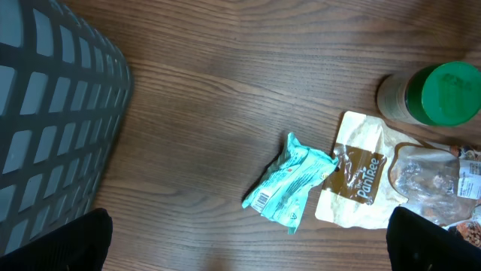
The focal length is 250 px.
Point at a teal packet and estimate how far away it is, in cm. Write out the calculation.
Position in the image: (303, 166)
Endpoints: (267, 218), (312, 148)
Apparent span = sqrt((312 - 267)^2 + (218 - 148)^2) = 83 px
Physical span: about 11.2 cm
Depth = focal length * physical span / apparent span = 250 * 11.2 / 83 = 33.7 cm
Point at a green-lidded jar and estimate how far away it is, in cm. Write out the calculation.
Position in the image: (431, 96)
Endpoints: (429, 66), (429, 124)
Apparent span = 124 - 66 = 58 px
Physical span: about 6.1 cm
Depth = focal length * physical span / apparent span = 250 * 6.1 / 58 = 26.3 cm
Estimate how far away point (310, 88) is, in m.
0.327
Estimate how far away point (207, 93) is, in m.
0.326
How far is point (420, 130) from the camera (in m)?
0.335
